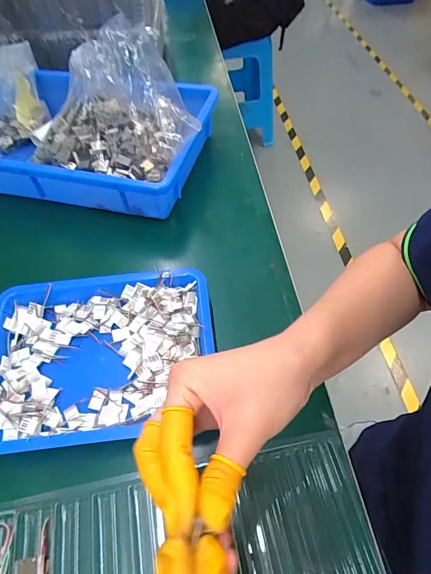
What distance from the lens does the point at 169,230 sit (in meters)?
0.498

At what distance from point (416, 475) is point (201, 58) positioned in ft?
2.882

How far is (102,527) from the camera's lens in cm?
28.0

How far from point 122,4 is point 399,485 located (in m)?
0.785

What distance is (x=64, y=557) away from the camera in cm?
26.7

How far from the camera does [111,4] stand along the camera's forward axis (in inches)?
25.49

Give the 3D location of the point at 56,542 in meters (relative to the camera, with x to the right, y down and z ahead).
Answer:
(-0.119, 0.190, 0.274)

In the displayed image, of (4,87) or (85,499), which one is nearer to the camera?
(85,499)

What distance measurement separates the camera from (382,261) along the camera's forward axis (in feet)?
1.130

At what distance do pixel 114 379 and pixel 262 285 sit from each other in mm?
187

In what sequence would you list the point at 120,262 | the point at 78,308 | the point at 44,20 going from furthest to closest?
the point at 44,20
the point at 120,262
the point at 78,308

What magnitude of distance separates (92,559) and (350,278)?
11.66 inches

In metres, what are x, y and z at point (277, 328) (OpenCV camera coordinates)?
(0.065, 0.044, 0.391)

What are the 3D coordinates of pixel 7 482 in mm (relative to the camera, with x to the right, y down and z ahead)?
(-178, 168, 318)

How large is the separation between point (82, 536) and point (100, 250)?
33.4 centimetres

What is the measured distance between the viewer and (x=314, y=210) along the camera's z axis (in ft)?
5.334

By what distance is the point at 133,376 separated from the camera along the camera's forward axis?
349 millimetres

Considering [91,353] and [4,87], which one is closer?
[91,353]

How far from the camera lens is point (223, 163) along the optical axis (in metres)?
0.578

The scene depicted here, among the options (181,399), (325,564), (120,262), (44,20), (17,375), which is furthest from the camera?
(44,20)

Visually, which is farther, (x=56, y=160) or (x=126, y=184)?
(x=56, y=160)

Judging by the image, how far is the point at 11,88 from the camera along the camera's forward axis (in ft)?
1.897

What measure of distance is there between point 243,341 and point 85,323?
0.536 feet
